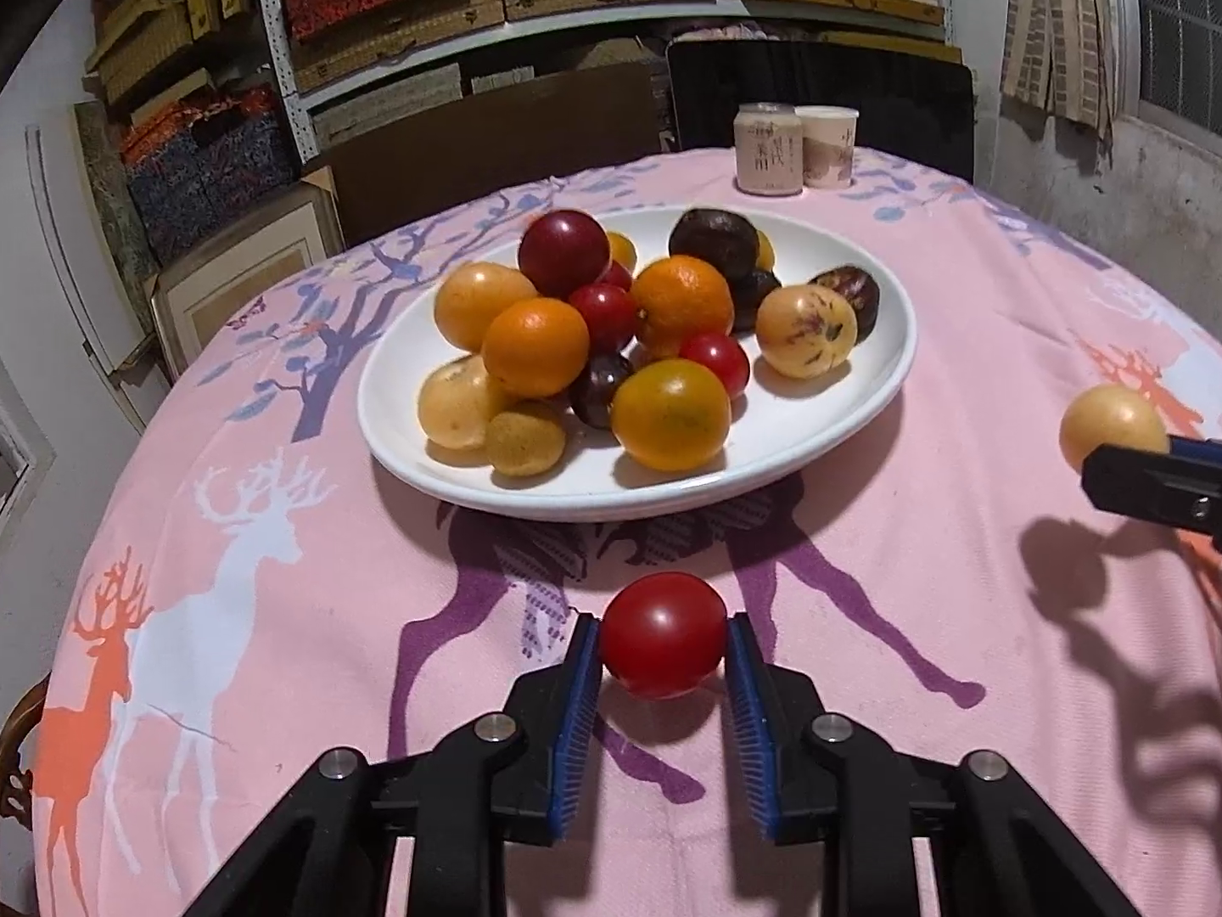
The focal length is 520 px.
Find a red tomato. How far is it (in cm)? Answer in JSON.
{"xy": [661, 641], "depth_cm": 11.1}
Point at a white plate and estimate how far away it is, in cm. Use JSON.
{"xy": [788, 423], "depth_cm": 19.2}
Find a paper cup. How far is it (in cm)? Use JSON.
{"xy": [826, 127], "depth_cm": 38.6}
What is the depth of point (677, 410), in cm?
15.8
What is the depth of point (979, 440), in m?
0.186
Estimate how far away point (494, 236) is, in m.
0.416
